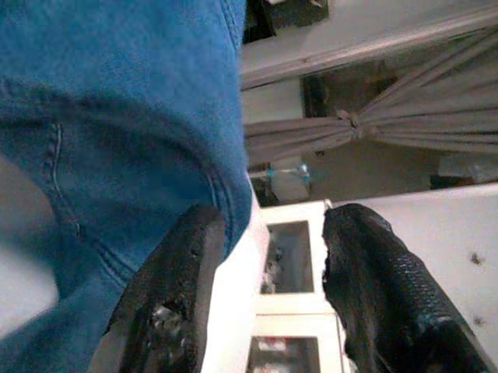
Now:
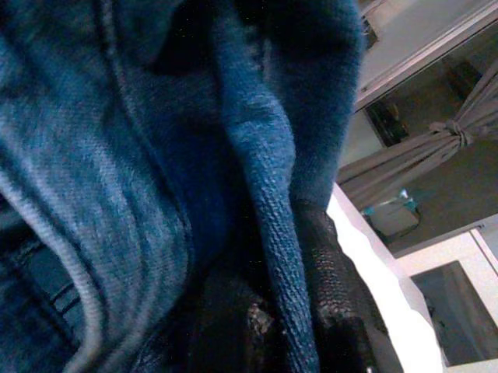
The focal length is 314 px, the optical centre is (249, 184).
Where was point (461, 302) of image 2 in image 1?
[297, 252]
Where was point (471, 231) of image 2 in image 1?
[325, 200]
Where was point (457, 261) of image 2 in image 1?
[307, 221]
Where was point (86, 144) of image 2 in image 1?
out of view
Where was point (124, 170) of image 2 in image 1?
out of view
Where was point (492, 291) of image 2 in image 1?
[321, 248]
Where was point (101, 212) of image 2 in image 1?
out of view
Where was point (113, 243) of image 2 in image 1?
out of view
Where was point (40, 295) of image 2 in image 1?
out of view
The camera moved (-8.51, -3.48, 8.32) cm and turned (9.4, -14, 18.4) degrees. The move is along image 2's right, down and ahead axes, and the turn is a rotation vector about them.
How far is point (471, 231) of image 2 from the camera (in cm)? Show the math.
Match in image 1: (325, 200)
Lens distortion: small
Corrected for the turn = (325, 200) rotated by (-9.4, 14, -18.4) degrees = (424, 215)
Disparity in x = 424 - 471 = -47 px
Pixels from centre = 424 - 249 = 175 px
Depth = (focal length * move right - pixels from centre * move ahead) / disparity = (314 * (-8.51) - 175 * 8.32) / (-47) = (-2672.14 - 1456) / (-47) = -4128.14 / (-47) = 87.8 cm
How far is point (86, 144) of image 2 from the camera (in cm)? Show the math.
Match in image 1: out of view, so can't triangulate
Estimated depth ≈ 6.6 cm
